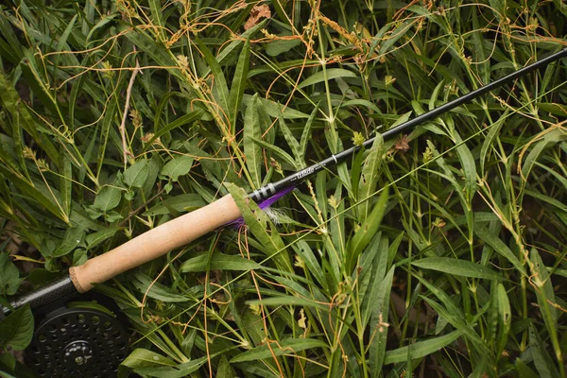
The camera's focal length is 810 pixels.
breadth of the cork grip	3 cm.
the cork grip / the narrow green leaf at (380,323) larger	The cork grip.
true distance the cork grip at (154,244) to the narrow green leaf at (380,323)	23 cm.
